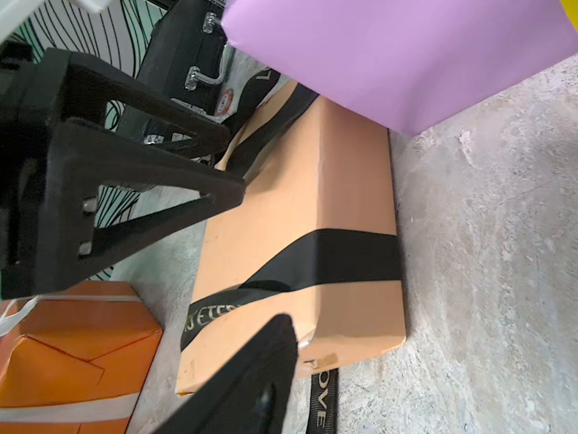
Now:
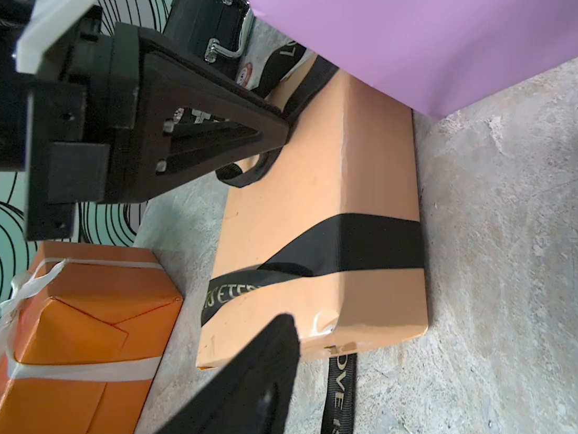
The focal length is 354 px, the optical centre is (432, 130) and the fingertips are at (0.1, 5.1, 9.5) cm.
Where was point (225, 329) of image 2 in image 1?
[204, 352]
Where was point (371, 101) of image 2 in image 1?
[347, 122]
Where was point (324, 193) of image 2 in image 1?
[302, 210]
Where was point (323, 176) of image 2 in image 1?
[300, 195]
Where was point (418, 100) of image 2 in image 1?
[391, 119]
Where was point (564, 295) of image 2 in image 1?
[530, 296]
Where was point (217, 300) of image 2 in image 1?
[197, 323]
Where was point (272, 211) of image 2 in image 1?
[252, 232]
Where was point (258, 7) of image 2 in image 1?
[233, 37]
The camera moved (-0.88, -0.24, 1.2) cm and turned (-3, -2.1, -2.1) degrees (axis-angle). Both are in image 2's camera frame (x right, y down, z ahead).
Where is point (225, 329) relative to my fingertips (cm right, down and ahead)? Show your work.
In image 1: (204, 352)
Lens distortion: small, but non-square pixels can throw off triangulation
Depth ≈ 20.1 cm
Right of the camera ≈ -11.8 cm
Down from the camera ≈ 10.6 cm
From the fingertips = (right, down, depth) - fingertips = (-11.8, 10.6, 20.1) - (0.1, 5.1, 9.5) = (-11.9, 5.5, 10.6) cm
Would the fingertips close on that exact spot? no
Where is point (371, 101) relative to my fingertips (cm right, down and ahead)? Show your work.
In image 1: (347, 122)
Lens distortion: small
Corrected for the turn = (347, 122) rotated by (3, 2.1, 2.1) degrees = (361, 101)
Parallax in x = 361 - 371 = -10 px
Pixels from centre = 361 - 432 = -71 px
Depth = (focal length × move right - pixels from centre × move ahead) / parallax = (354 × (-0.88) - (-71) × 1.2) / (-10) = (-311.52 - (-85.2)) / (-10) = -226.32 / (-10) = 22.6 cm
Right of the camera = (x - centre x) × depth / focal length = (371 - 432) × 22.6 / 354 = -3.9 cm
Down from the camera = (y - centre y) × depth / focal length = (101 - 130) × 22.6 / 354 = -1.9 cm
From the fingertips = (right, down, depth) - fingertips = (-3.9, -1.9, 22.6) - (0.1, 5.1, 9.5) = (-4.0, -7.0, 13.1) cm
Would the fingertips close on that exact spot? no
